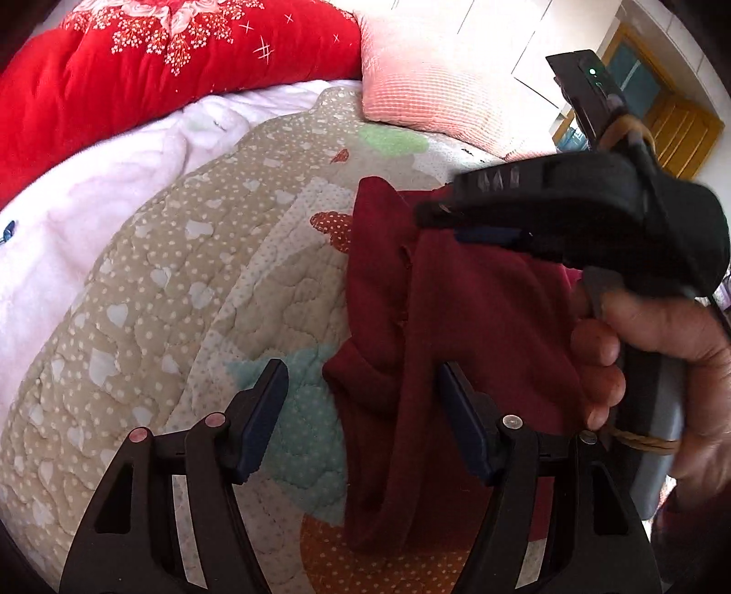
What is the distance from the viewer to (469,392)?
89 millimetres

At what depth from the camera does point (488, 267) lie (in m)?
0.164

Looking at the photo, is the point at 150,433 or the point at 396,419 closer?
the point at 150,433

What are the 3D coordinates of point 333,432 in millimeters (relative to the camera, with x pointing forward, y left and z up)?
(112, 12, -57)

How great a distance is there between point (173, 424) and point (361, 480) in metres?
0.081

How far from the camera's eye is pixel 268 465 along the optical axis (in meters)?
0.094

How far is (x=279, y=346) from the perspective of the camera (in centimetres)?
12.7

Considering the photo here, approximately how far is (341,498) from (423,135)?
1.251 feet

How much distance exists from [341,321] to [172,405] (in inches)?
3.65

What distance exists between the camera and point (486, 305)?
146mm

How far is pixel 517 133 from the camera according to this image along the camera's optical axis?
0.343m

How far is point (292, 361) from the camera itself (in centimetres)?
12.5

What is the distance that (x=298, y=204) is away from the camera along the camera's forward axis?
0.186 metres

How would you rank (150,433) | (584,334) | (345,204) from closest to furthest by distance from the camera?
1. (150,433)
2. (584,334)
3. (345,204)

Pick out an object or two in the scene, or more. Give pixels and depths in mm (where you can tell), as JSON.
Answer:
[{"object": "dark red garment", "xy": [457, 320], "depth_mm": 134}, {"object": "red duvet", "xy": [137, 69]}]

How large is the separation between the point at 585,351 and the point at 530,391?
0.046m

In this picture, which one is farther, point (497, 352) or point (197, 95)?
point (197, 95)

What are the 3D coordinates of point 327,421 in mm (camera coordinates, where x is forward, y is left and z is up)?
(113, 15, -53)
